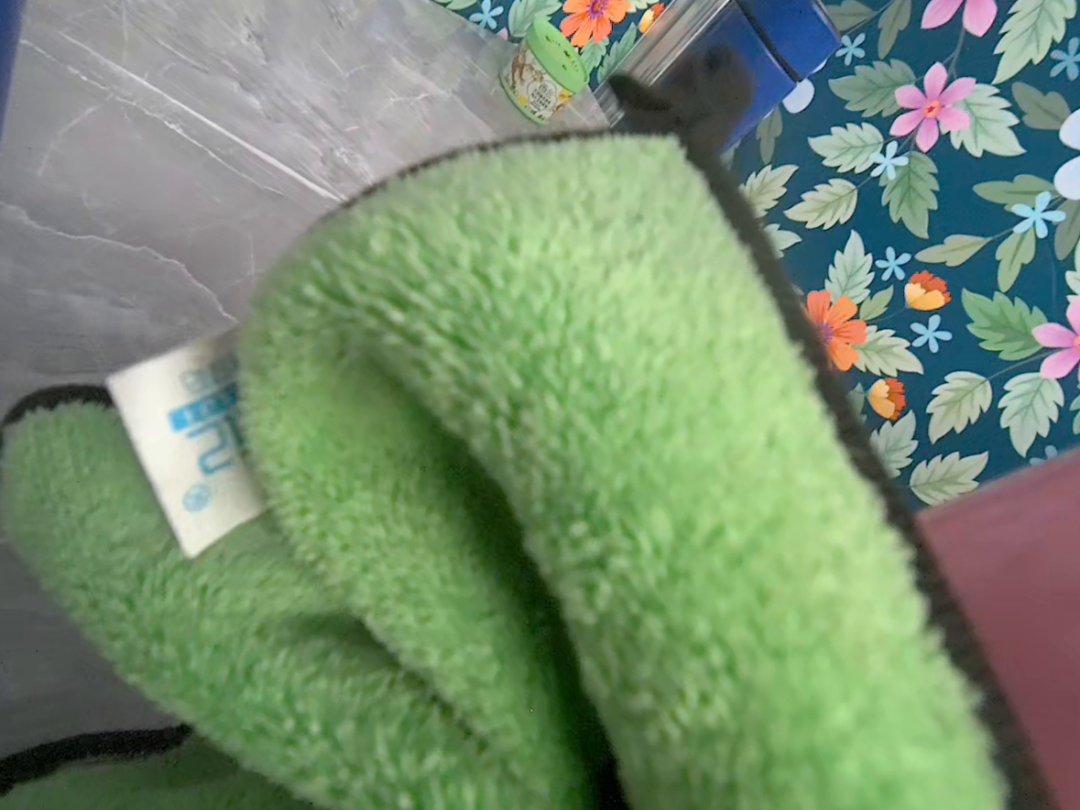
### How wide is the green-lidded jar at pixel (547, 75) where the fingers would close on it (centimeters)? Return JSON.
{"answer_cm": 7.1}

